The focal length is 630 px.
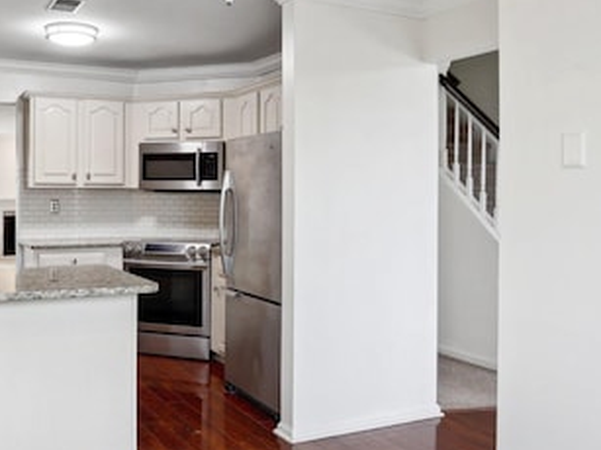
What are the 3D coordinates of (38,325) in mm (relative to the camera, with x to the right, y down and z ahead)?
(-1186, 457, 2717)

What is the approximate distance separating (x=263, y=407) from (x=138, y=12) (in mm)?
2594

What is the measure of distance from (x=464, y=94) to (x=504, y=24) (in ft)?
11.2

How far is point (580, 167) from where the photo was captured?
2332 millimetres

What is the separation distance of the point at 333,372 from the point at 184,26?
2.47 m

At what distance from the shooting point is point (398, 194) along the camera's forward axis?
3.79 m

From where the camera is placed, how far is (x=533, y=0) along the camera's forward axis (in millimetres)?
2466

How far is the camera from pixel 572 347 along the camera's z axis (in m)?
2.38

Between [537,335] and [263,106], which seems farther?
[263,106]

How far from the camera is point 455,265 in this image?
5.33 metres

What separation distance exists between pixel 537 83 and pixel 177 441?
95.5 inches

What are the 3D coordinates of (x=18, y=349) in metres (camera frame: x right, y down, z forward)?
(-1.26, 0.56, 2.67)

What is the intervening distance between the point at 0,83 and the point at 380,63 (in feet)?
10.9

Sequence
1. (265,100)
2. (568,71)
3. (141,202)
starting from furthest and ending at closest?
(141,202) > (265,100) > (568,71)

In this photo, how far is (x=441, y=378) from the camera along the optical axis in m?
4.81

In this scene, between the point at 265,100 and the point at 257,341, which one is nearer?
the point at 257,341

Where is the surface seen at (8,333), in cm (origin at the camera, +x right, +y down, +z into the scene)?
(-130, 48, 265)

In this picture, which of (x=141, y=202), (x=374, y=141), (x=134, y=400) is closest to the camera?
(x=134, y=400)

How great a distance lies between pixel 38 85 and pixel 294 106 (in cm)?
300

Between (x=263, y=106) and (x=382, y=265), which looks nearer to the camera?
(x=382, y=265)

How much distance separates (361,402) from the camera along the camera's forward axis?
12.2ft

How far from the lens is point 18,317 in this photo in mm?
2672

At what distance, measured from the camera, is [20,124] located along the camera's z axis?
524 centimetres
